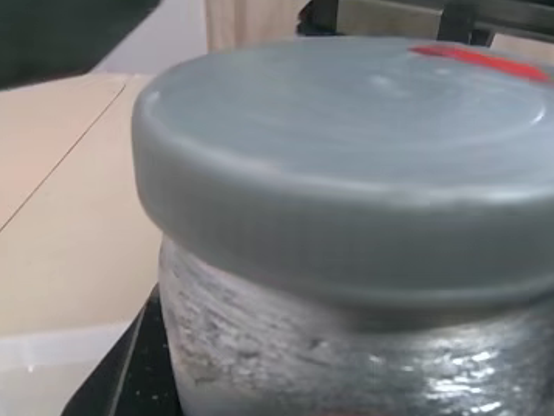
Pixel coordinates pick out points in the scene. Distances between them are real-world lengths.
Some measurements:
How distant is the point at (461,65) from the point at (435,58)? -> 0.4 centimetres
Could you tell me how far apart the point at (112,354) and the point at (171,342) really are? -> 1.1 centimetres
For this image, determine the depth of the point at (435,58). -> 7.3 centimetres
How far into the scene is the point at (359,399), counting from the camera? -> 5.4 centimetres
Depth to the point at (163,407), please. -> 6.3 centimetres
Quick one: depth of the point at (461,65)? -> 7.0 centimetres
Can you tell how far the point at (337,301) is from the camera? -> 5.2 centimetres
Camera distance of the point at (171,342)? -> 6.4 centimetres
